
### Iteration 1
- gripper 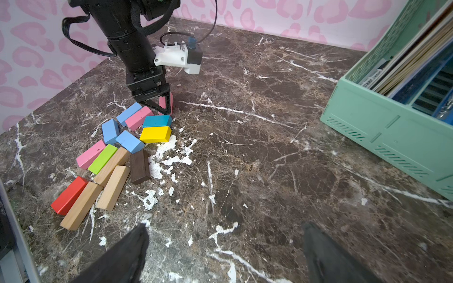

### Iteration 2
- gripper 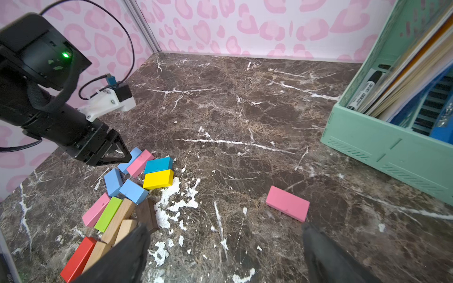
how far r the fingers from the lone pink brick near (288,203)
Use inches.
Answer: 7.4 inches
